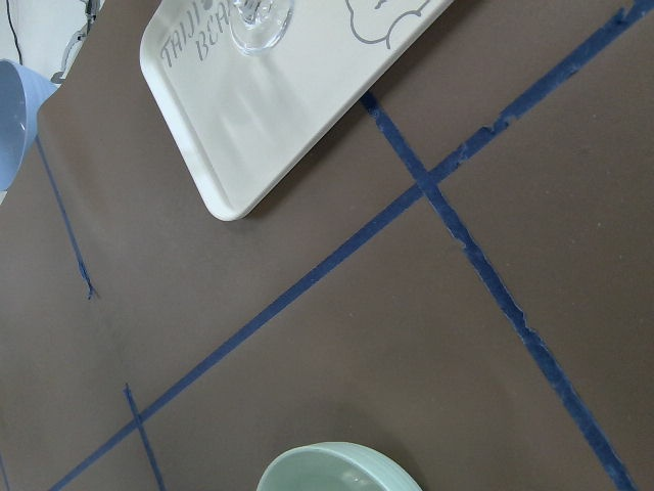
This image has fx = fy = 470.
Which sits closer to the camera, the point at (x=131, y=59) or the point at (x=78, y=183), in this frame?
point at (x=131, y=59)
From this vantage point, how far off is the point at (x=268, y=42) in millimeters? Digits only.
374
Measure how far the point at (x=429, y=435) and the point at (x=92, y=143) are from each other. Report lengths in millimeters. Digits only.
474
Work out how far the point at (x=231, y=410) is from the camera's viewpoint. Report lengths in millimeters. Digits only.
413
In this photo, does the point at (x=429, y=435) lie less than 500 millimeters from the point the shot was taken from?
yes
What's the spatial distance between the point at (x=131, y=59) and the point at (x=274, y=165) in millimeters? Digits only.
237
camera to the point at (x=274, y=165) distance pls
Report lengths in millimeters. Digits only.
372
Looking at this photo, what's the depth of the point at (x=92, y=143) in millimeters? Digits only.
540
